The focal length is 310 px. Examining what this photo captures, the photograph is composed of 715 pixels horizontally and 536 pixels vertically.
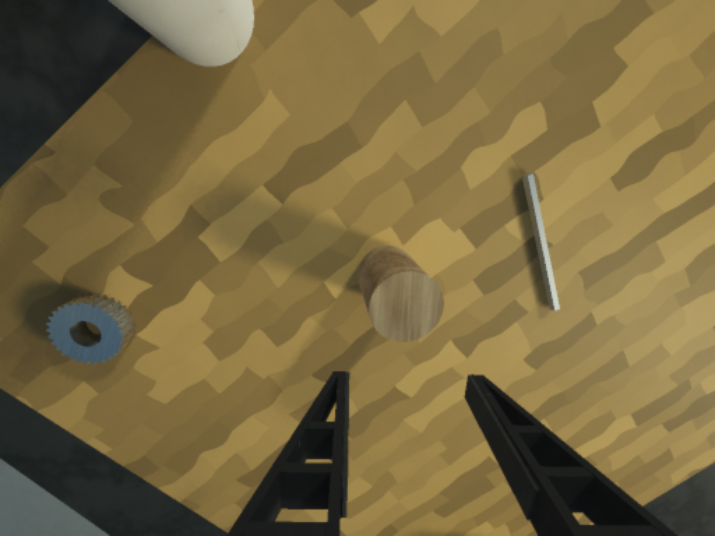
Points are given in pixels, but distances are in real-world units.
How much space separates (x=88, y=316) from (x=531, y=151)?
0.235 metres

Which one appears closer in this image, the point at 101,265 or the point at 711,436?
the point at 101,265

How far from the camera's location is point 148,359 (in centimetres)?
17.3

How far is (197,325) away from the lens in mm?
170

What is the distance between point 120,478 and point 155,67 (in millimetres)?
235

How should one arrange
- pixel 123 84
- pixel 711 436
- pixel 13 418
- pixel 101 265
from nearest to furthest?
pixel 123 84 → pixel 101 265 → pixel 13 418 → pixel 711 436

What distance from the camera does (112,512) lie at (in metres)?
0.203

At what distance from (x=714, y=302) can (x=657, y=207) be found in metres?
0.086

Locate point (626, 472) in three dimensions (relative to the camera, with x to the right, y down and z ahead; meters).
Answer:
(0.209, 0.159, 0.241)

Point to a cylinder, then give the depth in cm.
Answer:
(398, 295), 12.7 cm

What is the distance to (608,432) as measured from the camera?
226 mm

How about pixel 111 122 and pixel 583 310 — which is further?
pixel 583 310

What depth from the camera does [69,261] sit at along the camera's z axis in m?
0.153

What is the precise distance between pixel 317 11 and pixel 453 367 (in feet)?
0.652

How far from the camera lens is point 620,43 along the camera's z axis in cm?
14.9

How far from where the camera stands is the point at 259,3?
13.0 centimetres

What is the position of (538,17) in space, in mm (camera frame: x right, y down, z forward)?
(82, -114, 142)

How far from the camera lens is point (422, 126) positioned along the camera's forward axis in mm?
151

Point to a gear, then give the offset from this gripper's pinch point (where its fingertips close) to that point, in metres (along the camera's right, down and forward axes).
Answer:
(83, 337), offset (-0.156, -0.001, 0.061)
